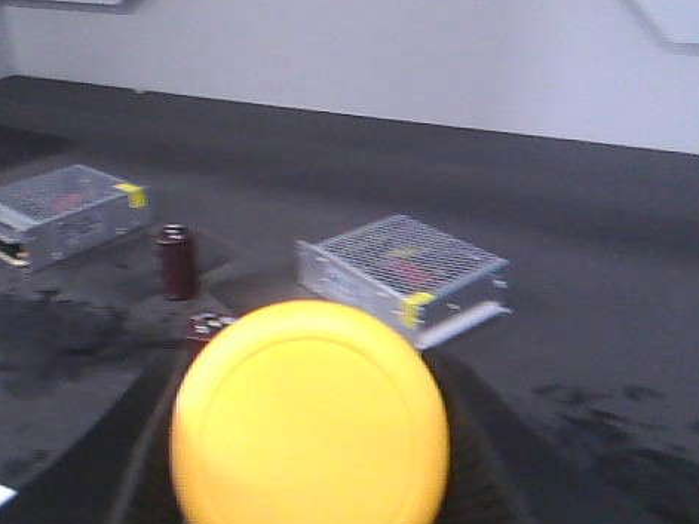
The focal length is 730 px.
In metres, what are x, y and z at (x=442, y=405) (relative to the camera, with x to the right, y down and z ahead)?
(0.013, 0.020, 0.104)

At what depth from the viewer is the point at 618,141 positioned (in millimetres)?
915

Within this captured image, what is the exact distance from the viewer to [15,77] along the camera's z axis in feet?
3.820

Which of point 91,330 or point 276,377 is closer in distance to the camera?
point 276,377

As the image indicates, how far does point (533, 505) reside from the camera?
77 millimetres

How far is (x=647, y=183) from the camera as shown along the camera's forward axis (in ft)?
2.633

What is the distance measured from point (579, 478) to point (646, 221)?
68.0 centimetres

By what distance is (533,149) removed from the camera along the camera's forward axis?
0.892 meters

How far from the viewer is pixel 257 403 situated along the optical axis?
103 mm

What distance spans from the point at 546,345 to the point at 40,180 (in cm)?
46.3

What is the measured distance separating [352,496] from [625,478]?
35.2 centimetres

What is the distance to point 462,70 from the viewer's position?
0.936 m

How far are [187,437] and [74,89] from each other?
111.7cm

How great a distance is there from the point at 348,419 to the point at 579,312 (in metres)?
0.487

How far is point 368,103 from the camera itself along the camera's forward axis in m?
0.999

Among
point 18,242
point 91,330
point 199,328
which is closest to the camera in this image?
point 199,328

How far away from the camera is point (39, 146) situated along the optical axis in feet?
2.832

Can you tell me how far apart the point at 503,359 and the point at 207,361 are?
1.369 ft

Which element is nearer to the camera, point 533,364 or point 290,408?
point 290,408

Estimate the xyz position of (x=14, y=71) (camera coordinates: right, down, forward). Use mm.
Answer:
(-555, -315, 1177)

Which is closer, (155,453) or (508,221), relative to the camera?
(155,453)

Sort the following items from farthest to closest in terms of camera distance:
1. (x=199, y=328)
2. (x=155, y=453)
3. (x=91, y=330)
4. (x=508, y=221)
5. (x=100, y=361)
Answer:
1. (x=508, y=221)
2. (x=91, y=330)
3. (x=100, y=361)
4. (x=199, y=328)
5. (x=155, y=453)

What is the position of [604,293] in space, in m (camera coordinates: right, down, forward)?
(0.198, 0.024, 0.589)
